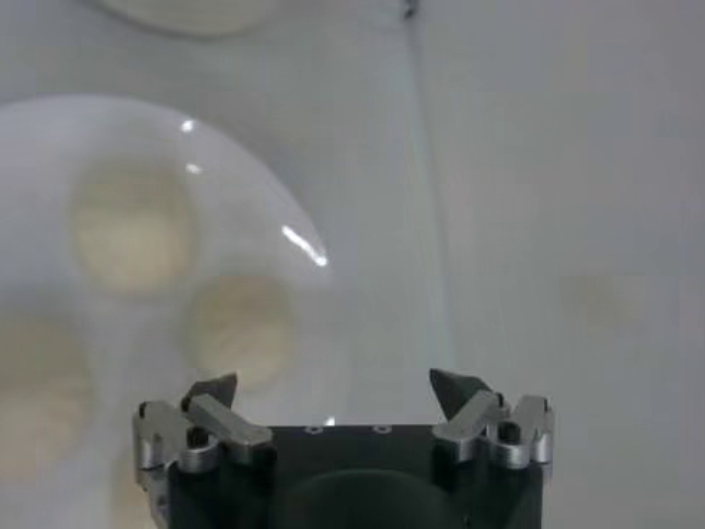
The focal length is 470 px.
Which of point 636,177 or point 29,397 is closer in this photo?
point 29,397

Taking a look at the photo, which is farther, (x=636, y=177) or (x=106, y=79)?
(x=636, y=177)

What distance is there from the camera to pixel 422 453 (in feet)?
0.50

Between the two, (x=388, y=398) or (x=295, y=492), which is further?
(x=388, y=398)

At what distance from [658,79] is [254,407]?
427 millimetres

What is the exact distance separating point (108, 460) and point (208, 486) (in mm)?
180

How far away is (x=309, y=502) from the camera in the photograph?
0.13 m

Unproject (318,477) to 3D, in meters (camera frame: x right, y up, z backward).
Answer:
(-0.010, -0.063, -0.138)

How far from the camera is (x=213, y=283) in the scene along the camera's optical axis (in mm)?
336

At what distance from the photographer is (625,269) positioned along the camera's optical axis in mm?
431

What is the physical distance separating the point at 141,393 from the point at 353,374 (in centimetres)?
18.7

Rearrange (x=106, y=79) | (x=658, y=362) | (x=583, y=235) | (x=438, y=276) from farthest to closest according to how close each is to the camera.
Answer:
(x=438, y=276) → (x=583, y=235) → (x=658, y=362) → (x=106, y=79)

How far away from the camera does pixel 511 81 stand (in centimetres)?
50.5

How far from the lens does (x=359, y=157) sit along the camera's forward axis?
18.63 inches

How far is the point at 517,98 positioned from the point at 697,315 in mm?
257

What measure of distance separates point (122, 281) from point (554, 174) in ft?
1.31

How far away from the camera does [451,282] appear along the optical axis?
0.54 meters

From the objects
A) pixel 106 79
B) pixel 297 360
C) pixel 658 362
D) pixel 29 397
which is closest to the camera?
pixel 29 397

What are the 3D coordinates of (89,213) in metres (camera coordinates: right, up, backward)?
(-0.165, 0.032, -0.285)

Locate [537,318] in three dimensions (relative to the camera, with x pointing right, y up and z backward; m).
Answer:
(0.182, -0.054, -0.482)

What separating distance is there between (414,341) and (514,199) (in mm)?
178

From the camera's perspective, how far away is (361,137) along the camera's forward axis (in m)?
0.48

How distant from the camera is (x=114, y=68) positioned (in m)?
0.32
